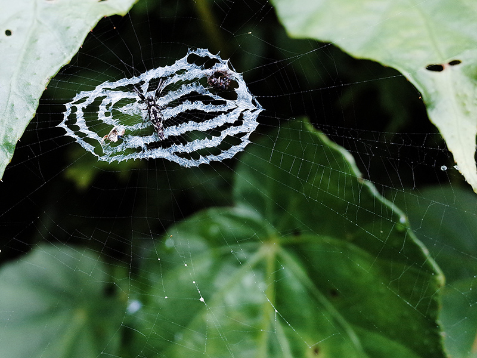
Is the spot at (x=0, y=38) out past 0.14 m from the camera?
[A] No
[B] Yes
A
